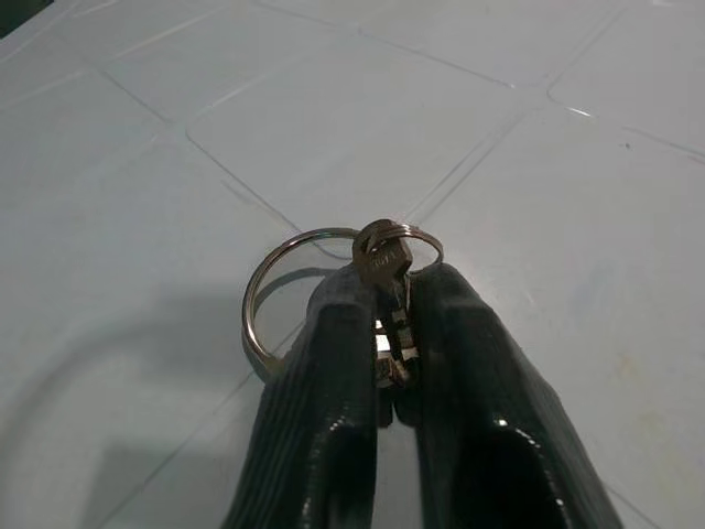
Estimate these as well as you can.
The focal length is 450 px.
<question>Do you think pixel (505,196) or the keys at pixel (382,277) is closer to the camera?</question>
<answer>keys at pixel (382,277)</answer>
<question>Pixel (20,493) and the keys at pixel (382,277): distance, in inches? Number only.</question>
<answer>3.7</answer>
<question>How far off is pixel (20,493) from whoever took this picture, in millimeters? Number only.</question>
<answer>101</answer>
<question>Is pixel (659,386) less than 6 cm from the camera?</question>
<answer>No</answer>
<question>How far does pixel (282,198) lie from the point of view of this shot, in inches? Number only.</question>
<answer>6.3</answer>
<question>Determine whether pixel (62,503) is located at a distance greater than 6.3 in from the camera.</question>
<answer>No</answer>
